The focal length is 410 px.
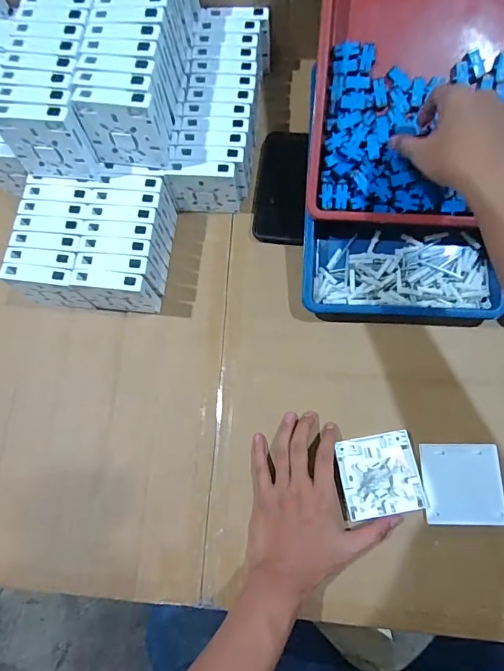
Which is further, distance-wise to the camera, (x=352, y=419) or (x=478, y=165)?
(x=352, y=419)

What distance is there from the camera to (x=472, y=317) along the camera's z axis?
501 mm

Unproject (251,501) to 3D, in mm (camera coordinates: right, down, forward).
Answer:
(0, 195, 484)

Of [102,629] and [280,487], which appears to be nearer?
[280,487]

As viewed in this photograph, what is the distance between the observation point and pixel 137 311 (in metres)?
0.541

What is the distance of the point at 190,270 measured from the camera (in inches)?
22.09

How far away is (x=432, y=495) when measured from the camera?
0.466m

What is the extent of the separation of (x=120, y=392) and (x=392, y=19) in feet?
1.836

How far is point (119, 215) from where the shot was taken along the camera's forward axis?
0.492 meters

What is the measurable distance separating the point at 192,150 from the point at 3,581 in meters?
0.562

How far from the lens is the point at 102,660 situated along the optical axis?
3.616 ft

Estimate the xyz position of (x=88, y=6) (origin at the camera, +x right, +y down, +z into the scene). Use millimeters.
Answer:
(-182, -365, 455)

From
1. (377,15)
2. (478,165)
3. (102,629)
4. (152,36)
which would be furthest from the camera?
(102,629)

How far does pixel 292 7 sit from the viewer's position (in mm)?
545

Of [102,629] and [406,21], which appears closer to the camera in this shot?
[406,21]

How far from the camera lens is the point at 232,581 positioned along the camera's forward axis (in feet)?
1.523

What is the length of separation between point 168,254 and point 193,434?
24.1cm

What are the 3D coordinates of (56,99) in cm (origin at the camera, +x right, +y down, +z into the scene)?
(-20.5, -24.7, 42.9)

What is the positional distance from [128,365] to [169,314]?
0.086 metres

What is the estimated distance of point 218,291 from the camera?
0.552 meters

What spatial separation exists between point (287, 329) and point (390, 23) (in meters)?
0.379

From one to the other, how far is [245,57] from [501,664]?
2.522 ft

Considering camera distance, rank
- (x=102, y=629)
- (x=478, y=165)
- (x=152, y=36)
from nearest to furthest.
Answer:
(x=478, y=165) → (x=152, y=36) → (x=102, y=629)
